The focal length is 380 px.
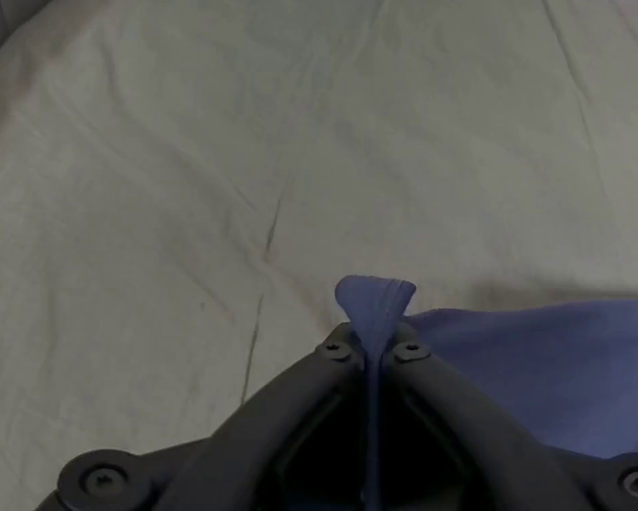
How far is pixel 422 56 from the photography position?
1.239 ft

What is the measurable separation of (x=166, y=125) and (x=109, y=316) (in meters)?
0.179

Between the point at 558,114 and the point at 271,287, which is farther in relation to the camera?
the point at 558,114

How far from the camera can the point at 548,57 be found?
39.1 centimetres

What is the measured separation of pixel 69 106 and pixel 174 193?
195 millimetres

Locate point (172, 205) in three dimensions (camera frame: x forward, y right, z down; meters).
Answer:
(0.282, -0.113, -0.033)

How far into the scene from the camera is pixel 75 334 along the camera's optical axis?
0.235 meters

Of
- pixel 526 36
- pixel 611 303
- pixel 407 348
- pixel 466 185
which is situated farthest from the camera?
pixel 526 36

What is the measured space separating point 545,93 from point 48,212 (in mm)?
519

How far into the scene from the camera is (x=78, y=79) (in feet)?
1.185

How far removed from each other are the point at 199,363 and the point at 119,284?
0.082m

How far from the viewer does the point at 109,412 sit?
213 mm

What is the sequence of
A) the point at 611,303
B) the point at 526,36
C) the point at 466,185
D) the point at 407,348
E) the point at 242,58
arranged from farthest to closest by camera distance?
the point at 526,36
the point at 242,58
the point at 466,185
the point at 611,303
the point at 407,348

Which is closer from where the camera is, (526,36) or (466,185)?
(466,185)

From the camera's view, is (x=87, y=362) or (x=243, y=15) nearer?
(x=87, y=362)

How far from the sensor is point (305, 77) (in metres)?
0.355

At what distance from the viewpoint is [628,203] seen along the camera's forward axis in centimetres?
27.9

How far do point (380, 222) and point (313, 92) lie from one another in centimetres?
15.7

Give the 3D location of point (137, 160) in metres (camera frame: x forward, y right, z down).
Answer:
(0.303, -0.159, -0.074)

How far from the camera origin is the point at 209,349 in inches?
9.24

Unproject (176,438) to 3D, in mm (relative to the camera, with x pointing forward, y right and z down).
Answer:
(209, -86, 112)

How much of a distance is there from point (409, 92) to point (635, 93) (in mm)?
345

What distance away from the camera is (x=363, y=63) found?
368 millimetres
